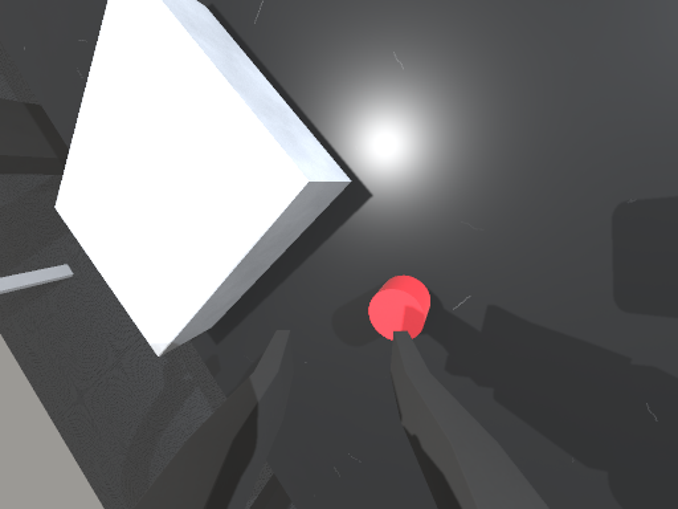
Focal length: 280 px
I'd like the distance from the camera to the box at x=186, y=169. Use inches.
about 6.5 in

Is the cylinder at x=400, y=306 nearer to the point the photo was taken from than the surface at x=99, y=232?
yep

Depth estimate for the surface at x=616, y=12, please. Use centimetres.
about 11.5 cm

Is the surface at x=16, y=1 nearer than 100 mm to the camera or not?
nope

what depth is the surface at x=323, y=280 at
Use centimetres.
about 20.8 cm

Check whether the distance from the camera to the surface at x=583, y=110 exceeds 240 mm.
nope

